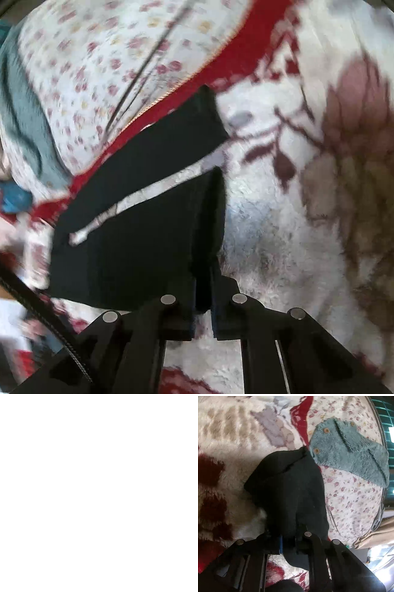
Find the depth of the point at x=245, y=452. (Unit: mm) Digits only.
84
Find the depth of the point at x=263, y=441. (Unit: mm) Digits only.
108
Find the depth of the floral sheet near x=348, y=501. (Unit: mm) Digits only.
552
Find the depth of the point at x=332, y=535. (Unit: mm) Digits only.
686
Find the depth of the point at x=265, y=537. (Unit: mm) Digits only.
76
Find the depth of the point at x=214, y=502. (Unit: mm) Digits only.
55
